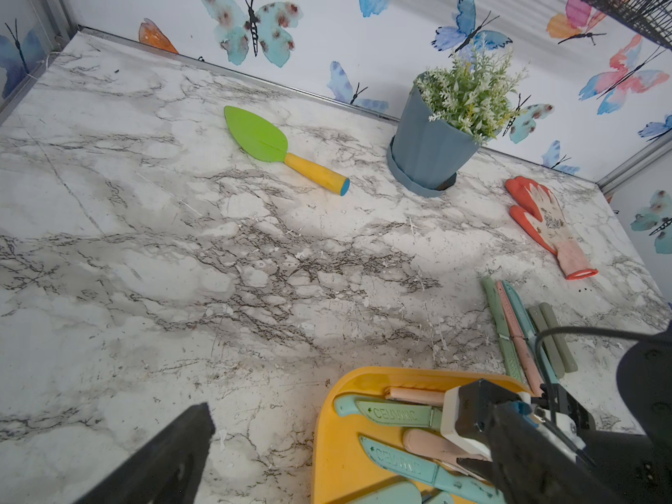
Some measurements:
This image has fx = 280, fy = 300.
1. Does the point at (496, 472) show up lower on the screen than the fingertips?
Yes
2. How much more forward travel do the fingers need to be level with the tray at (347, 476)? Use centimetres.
8.1cm
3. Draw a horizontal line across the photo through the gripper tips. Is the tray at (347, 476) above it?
No
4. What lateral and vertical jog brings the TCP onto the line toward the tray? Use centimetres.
Right by 0.2cm, down by 19.3cm
